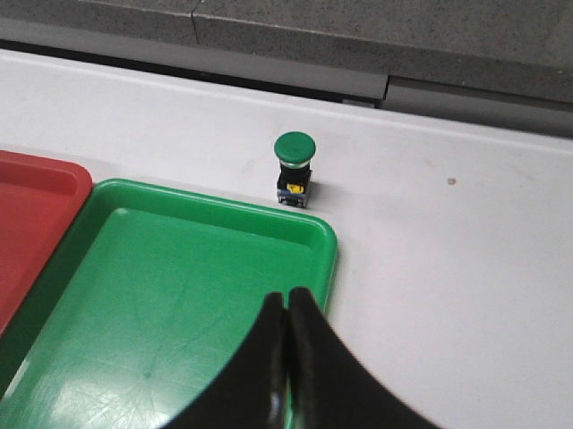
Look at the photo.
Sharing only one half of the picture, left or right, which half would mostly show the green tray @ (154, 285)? left
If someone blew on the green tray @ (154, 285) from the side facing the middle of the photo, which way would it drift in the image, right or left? left
